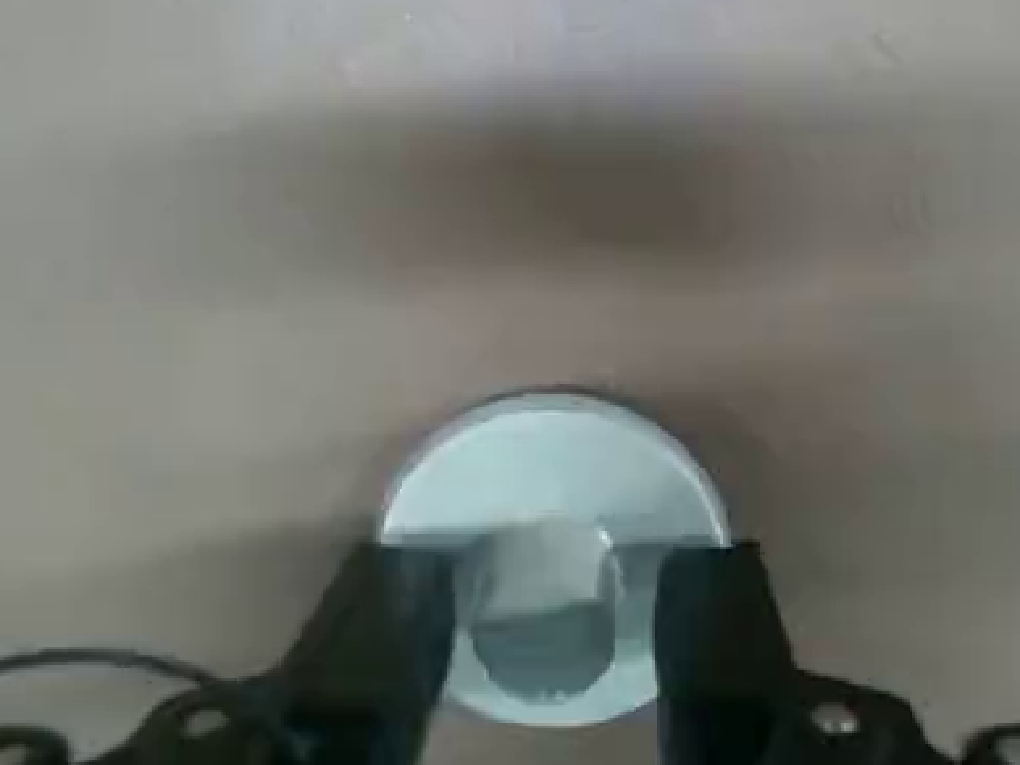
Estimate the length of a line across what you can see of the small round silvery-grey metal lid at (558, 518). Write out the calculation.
Physical size: about 5.8 cm
Opposite edges: (470, 705), (613, 403)
Size in the image = sqrt((613 - 470)^2 + (705 - 403)^2) = 334 px
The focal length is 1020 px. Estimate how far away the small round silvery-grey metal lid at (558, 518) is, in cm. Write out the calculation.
Distance from the camera = focal length * physical size / size in the image = 1020 * 5.8 / 334 = 17.7 cm
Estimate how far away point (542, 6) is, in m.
0.161
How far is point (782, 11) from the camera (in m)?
0.162
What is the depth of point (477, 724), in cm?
18.6
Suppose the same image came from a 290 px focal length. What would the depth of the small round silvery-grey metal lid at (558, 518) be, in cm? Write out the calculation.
Distance from the camera = focal length * physical size / size in the image = 290 * 5.8 / 334 = 5.0 cm
